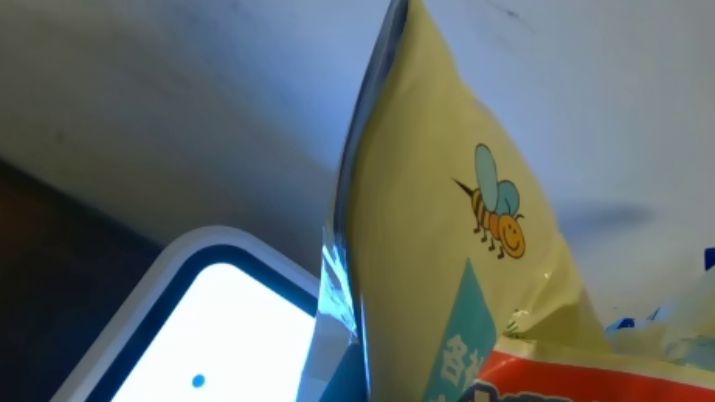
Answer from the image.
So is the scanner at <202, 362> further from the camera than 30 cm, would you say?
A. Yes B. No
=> B
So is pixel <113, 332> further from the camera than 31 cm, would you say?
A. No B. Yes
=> A
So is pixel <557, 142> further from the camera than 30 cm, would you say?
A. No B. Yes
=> A
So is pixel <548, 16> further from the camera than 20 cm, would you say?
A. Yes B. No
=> B
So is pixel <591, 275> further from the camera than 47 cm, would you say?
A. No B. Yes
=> A
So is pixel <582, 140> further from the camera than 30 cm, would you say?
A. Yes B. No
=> B
